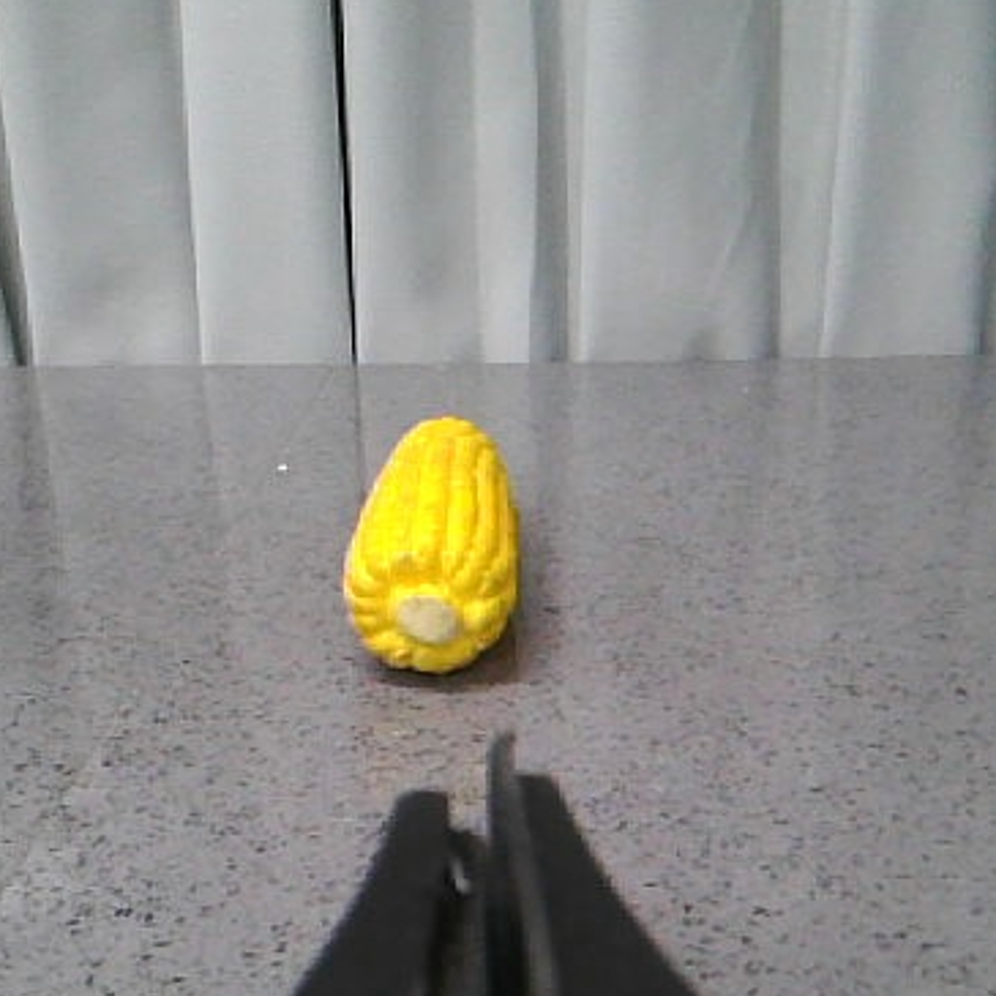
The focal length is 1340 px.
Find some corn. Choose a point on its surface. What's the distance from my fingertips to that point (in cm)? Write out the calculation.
Where the fingertips would meet: at (489, 888), depth ≈ 11.7 cm
Corn: at (429, 577), depth ≈ 37.8 cm
Forward = object depth - fingertip depth = 37.8 - 11.7 = 26.1 cm
Right of the fingertips ≈ -1.0 cm
Down from the fingertips ≈ -1.6 cm
Straight-line distance = √(forward² + right² + down²) = √(26.1² + (-1.0)² + (-1.6)²) = 26.2 cm
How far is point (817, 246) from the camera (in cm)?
75.0
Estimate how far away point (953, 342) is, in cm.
76.3
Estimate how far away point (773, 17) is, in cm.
70.8
